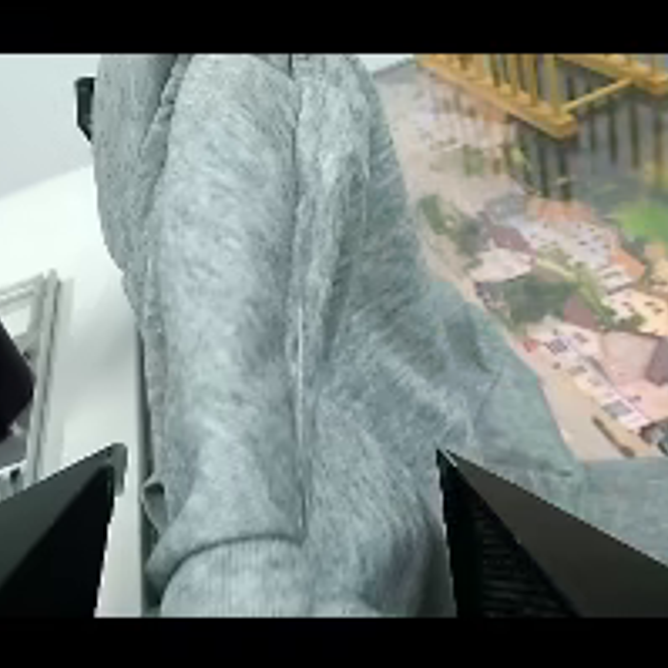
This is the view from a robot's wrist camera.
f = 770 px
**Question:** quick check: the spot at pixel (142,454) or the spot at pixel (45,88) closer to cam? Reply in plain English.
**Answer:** Comparing how far the spot at pixel (142,454) and the spot at pixel (45,88) are from the camera, the nearer is the spot at pixel (142,454).

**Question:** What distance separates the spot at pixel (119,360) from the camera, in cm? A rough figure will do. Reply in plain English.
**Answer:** The spot at pixel (119,360) is at a depth of 63 centimeters.

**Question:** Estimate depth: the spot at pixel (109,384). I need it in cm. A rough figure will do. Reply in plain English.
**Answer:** As far as I can tell, the spot at pixel (109,384) is 61 centimeters from the camera.

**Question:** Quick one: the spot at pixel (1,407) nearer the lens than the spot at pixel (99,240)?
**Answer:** Yes.

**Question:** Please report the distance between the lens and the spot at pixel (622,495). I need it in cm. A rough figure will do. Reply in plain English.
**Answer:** Along the camera's viewing axis, the spot at pixel (622,495) is 39 centimeters out.

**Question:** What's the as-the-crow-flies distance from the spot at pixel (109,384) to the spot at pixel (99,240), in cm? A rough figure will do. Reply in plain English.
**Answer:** The vector from the spot at pixel (109,384) to the spot at pixel (99,240) has a length of 29 centimeters.

